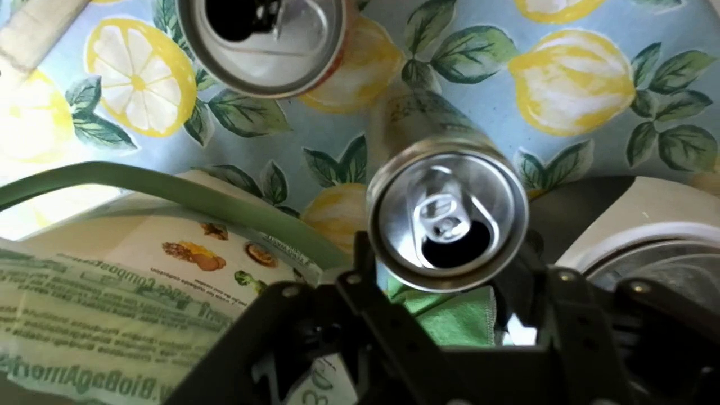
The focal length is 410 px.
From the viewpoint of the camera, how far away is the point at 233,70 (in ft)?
0.462

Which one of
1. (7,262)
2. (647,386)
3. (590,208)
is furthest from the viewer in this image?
(590,208)

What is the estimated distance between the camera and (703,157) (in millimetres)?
308

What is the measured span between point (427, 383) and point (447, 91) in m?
0.246

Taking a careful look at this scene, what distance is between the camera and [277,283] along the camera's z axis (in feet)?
0.392

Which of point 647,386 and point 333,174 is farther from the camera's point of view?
point 333,174

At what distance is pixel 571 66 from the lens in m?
0.281

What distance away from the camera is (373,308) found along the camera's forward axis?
0.102 m

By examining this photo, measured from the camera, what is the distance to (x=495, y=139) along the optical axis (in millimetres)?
303

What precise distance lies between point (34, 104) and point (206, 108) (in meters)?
0.125

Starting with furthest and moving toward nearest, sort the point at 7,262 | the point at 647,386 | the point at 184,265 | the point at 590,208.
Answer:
the point at 590,208 → the point at 184,265 → the point at 7,262 → the point at 647,386

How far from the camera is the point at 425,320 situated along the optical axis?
0.327 metres

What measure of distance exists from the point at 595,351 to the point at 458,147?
0.072 metres

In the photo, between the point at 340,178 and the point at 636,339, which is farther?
the point at 340,178

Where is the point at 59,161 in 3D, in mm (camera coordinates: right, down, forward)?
(-232, -34, 316)

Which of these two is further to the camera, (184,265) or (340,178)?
(340,178)

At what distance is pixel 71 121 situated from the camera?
0.303 meters

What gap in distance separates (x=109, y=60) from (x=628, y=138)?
1.221 feet

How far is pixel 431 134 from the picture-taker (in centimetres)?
14.4

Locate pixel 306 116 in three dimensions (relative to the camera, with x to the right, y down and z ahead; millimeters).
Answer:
(-40, -65, 297)

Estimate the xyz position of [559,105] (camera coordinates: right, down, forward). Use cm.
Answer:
(13.9, -7.1, 29.2)

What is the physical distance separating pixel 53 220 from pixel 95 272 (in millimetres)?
249

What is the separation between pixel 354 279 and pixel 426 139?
0.175 ft
